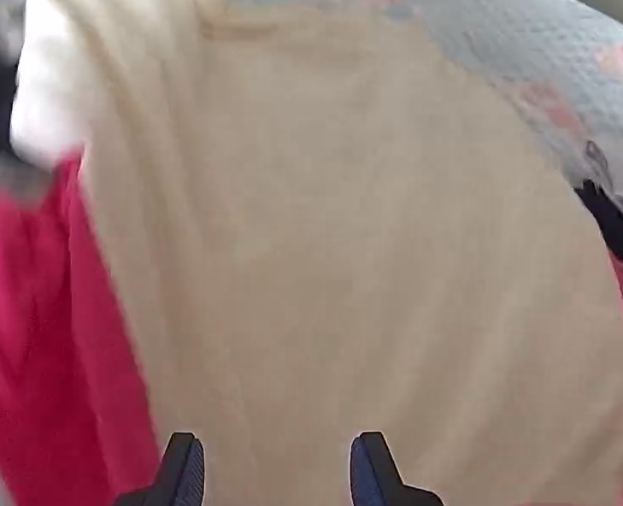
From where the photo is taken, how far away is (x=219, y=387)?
240mm

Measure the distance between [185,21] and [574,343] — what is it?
44.8 centimetres

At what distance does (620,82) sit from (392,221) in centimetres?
60.0

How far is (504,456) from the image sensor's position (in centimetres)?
25.9

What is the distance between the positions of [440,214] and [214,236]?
0.178 m

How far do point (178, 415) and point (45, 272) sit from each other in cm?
8.7

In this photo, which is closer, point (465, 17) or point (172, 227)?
point (172, 227)

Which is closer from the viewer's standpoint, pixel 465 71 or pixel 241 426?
pixel 241 426

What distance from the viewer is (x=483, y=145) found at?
48.8 centimetres

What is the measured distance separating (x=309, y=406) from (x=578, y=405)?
18.1 cm

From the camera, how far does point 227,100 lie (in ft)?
1.414

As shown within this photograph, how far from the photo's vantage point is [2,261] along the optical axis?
19.7 centimetres

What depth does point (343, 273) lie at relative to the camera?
0.320 metres

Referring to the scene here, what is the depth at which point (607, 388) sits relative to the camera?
30.9 centimetres

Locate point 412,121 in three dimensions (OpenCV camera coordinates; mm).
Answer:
(96, -125, 485)

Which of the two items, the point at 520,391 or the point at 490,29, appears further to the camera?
the point at 490,29

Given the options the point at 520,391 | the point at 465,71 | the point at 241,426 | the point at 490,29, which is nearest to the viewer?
the point at 241,426

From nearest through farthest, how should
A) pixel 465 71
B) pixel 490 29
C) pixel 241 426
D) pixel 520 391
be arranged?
pixel 241 426 < pixel 520 391 < pixel 465 71 < pixel 490 29

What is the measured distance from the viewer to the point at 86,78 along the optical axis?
28.3 centimetres

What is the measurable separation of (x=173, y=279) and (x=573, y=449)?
0.838 ft

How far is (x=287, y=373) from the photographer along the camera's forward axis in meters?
0.259

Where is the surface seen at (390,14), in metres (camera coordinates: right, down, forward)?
(0.118, -0.345, 0.701)

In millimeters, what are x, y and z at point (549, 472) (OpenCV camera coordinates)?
(138, 120, 259)
